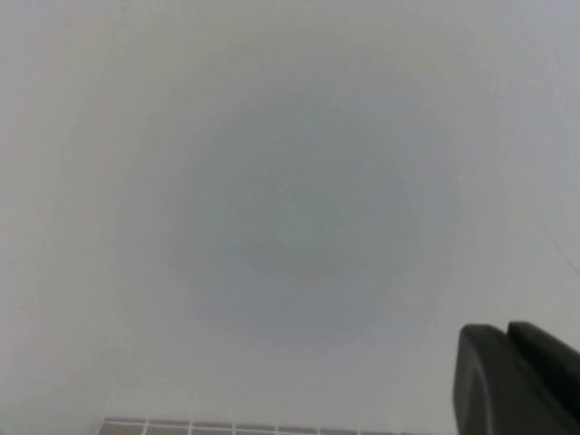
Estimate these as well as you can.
How far off is pixel (x=105, y=396) from the blank pale wall @ (x=273, y=181)? Answer in centimeters. -> approx. 27.3 cm
How far off is pixel (x=253, y=340) from pixel (x=228, y=360)? Answer in centimeters. -> approx. 3.2 cm
How far off is pixel (x=180, y=410) from pixel (x=36, y=397)? Answer in centimeters. -> approx. 13.7 cm
How far off is pixel (x=314, y=333) from pixel (x=549, y=294)? Answer in centimeters. -> approx. 22.5 cm
Estimate the camera's range to pixel (x=549, y=294). Answer in centimeters. -> approx. 52.2 cm
How far back from the lens is the blank pale wall @ (x=273, y=181)? Answer in centimeters. -> approx. 45.9 cm
At what distance from the camera does pixel (x=36, y=397) appear? Answer in centimeters. -> approx. 53.0 cm
